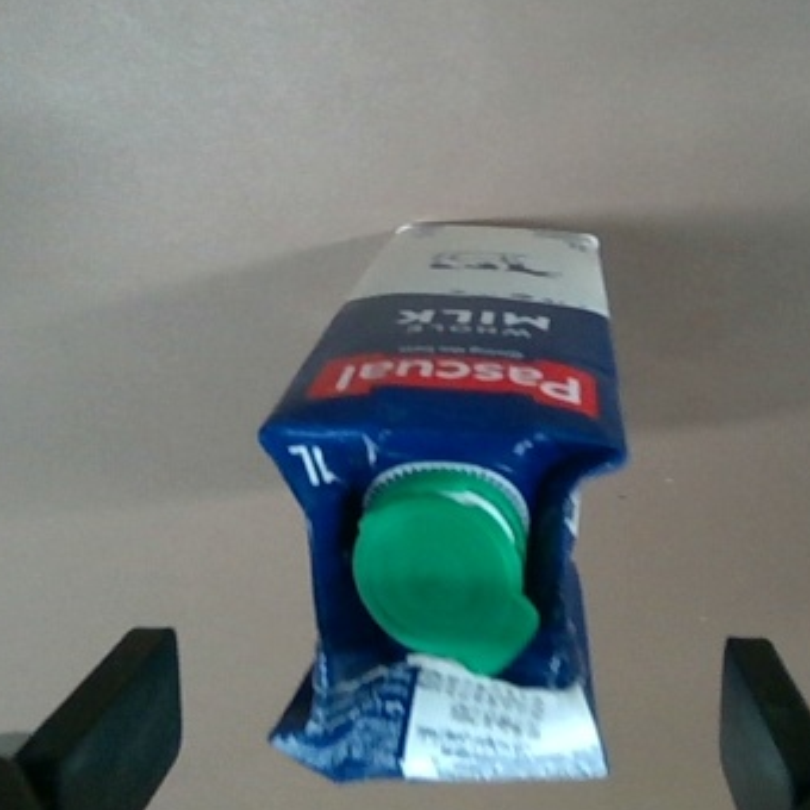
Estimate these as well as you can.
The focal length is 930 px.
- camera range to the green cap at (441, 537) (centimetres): 15.3
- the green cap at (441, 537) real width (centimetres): 2.9
